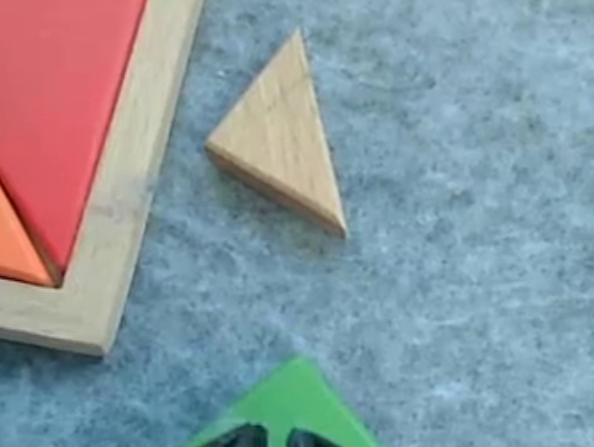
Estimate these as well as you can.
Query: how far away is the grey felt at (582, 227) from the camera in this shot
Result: Somewhere near 16.6 cm.
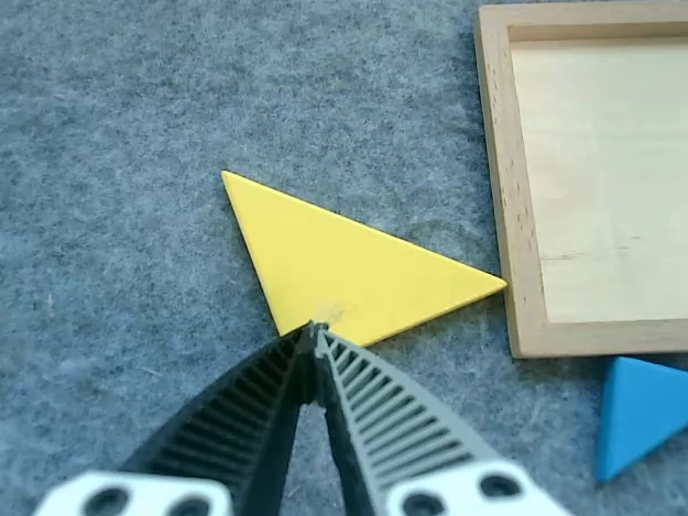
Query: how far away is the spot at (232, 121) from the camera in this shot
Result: Somewhere near 17.1 cm.
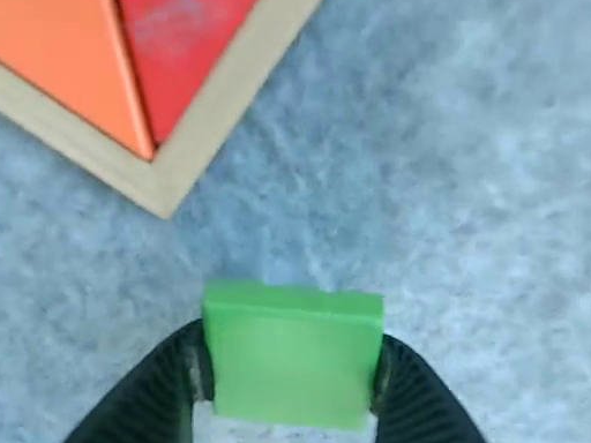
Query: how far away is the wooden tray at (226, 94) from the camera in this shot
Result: Somewhere near 11.1 cm.
